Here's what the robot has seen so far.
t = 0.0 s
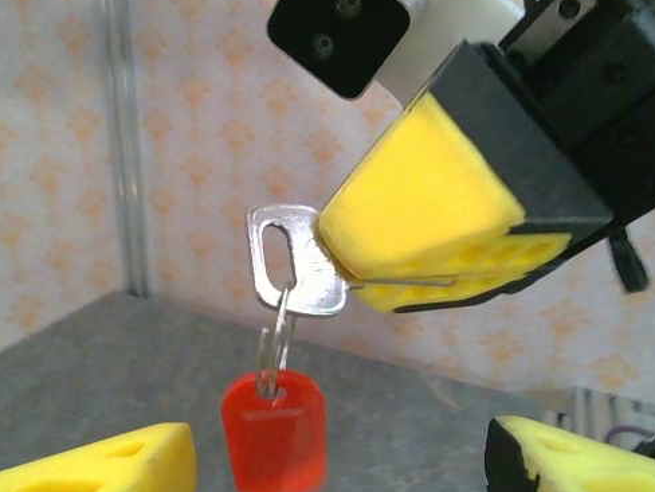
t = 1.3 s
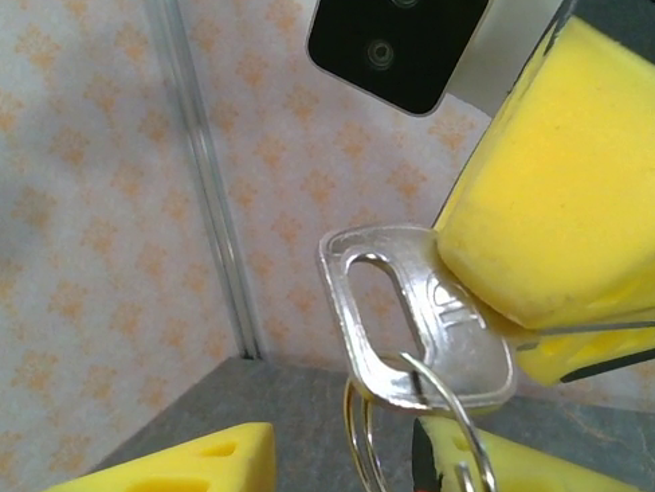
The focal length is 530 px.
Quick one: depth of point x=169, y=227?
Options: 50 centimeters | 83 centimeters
83 centimeters
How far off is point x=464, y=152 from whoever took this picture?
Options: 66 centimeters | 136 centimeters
66 centimeters
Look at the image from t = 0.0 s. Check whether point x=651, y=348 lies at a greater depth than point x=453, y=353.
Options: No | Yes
No
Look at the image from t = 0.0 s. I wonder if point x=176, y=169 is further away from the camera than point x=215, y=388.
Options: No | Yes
Yes
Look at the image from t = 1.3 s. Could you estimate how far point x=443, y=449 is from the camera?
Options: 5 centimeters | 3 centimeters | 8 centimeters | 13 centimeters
8 centimeters
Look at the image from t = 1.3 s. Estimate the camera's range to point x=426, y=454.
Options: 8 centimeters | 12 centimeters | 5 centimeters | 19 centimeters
8 centimeters
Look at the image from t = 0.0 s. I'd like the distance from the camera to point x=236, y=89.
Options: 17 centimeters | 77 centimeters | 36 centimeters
77 centimeters
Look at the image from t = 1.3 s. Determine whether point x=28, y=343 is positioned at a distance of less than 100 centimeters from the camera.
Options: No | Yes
Yes
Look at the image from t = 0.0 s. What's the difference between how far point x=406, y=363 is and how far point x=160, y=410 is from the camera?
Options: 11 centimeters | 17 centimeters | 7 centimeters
17 centimeters
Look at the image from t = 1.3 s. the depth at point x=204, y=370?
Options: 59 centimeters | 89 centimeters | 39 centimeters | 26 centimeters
89 centimeters
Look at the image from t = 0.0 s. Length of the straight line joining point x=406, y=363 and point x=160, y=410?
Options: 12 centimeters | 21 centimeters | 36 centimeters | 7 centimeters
36 centimeters
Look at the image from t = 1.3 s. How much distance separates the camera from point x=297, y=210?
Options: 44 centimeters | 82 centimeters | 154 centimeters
82 centimeters
